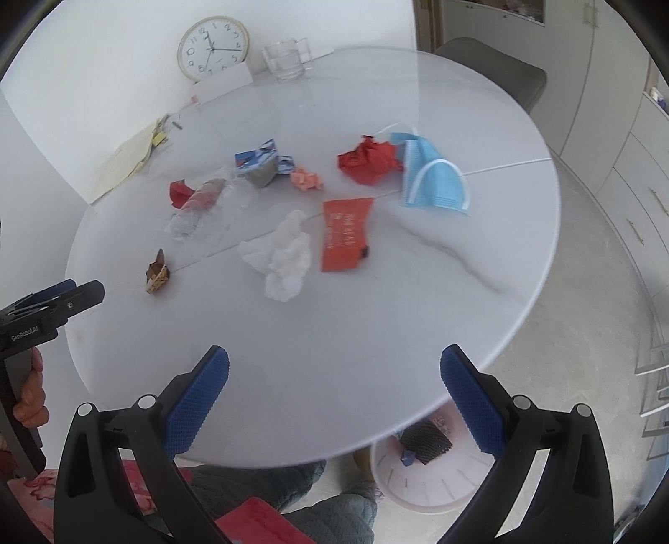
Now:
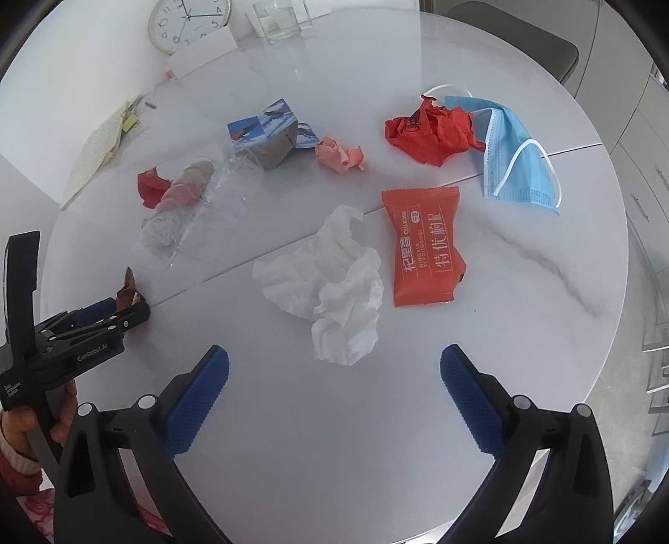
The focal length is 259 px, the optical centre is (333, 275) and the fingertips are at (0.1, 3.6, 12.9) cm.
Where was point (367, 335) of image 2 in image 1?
[294, 280]
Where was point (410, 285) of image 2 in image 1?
[329, 257]
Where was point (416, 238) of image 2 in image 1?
[335, 228]
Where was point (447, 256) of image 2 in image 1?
[352, 238]
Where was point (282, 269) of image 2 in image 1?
[255, 245]
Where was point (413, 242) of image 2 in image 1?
[333, 231]
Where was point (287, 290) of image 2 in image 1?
[255, 255]
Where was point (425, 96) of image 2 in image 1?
[366, 135]
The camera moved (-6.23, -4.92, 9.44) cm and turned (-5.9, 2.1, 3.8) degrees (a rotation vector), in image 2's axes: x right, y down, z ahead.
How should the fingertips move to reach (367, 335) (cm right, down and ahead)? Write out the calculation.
Same point in image 1: (294, 280)
Lens distortion: small
Without the rotation = (294, 280) rotated by (5.9, -2.1, -3.8) degrees = (284, 256)
Parallax in x = 284 − 367 = -83 px
Pixels from centre = 284 − 333 = -49 px
Depth = (focal length × move right − pixels from centre × move ahead) / parallax = (259 × (-6.23) − (-49) × 9.44) / (-83) = (-1613.57 − (-462.56)) / (-83) = -1151.01 / (-83) = 13.9 cm
Right of the camera = (x − centre x) × depth / focal length = (367 − 333) × 13.9 / 259 = 1.8 cm
Down from the camera = (y − centre y) × depth / focal length = (335 − 275) × 13.9 / 259 = 3.2 cm
Offset = (right, down, depth) − fingertips = (1.8, 3.2, 13.9) − (0.1, 3.6, 12.9) = (1.7, -0.4, 1.0) cm
Between the fingers? maybe
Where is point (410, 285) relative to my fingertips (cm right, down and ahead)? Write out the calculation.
Same point in image 1: (329, 257)
Lens distortion: small
Without the rotation = (329, 257) rotated by (5.9, -2.1, -3.8) degrees = (317, 231)
Parallax in x = 317 − 410 = -93 px
Pixels from centre = 317 − 333 = -16 px
Depth = (focal length × move right − pixels from centre × move ahead) / parallax = (259 × (-6.23) − (-16) × 9.44) / (-93) = (-1613.57 − (-151.04)) / (-93) = -1462.53 / (-93) = 15.7 cm
Right of the camera = (x − centre x) × depth / focal length = (410 − 333) × 15.7 / 259 = 4.7 cm
Down from the camera = (y − centre y) × depth / focal length = (285 − 275) × 15.7 / 259 = 0.6 cm
Offset = (right, down, depth) − fingertips = (4.7, 0.6, 15.7) − (0.1, 3.6, 12.9) = (4.6, -3.0, 2.8) cm
Between the fingers? no
